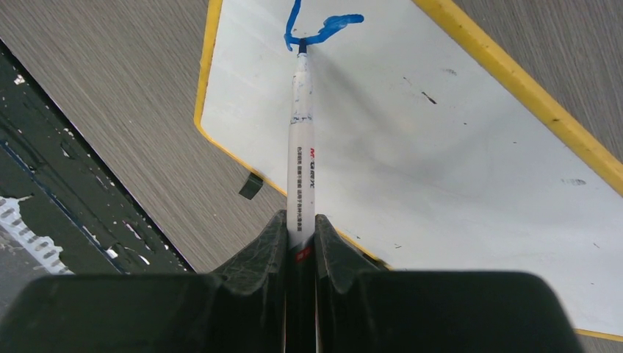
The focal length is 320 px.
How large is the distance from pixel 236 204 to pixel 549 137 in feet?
0.847

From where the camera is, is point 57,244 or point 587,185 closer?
point 587,185

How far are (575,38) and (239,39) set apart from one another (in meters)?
0.287

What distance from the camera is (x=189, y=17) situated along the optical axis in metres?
0.259

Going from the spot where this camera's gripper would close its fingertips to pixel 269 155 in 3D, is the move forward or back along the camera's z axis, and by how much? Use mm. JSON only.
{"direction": "forward", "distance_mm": 88}

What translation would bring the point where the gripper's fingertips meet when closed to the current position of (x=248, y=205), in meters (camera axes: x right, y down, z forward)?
(-0.055, 0.007, 0.164)

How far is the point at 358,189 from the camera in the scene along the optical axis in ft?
0.683

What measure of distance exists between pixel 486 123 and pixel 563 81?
232mm

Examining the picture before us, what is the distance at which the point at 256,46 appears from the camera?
0.478 feet

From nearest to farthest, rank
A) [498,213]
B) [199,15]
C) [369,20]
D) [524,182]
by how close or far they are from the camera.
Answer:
[369,20]
[524,182]
[498,213]
[199,15]

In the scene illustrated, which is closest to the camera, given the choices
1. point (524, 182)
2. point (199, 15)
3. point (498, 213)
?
point (524, 182)

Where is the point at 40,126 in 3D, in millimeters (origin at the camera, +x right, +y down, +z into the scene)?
(-245, -49, 287)

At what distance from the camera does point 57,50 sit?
26.8cm

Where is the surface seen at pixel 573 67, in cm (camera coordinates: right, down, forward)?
(22.9, -9.7, 27.1)

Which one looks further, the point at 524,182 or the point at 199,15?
the point at 199,15

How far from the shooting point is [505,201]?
14.5 centimetres

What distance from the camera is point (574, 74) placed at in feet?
0.893

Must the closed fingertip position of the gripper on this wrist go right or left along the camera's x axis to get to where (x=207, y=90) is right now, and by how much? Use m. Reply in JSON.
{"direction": "left", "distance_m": 0.061}

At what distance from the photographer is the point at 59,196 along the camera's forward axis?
1.010ft

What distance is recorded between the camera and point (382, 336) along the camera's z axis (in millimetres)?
32

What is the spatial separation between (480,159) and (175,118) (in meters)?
0.250

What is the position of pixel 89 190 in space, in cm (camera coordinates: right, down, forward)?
(-21.3, 1.0, 30.7)

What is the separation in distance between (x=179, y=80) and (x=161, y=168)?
0.275ft

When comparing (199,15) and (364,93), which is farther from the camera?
(199,15)

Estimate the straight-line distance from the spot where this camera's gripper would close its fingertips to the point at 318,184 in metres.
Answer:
0.087

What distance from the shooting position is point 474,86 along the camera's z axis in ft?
0.349

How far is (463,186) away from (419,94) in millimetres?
57
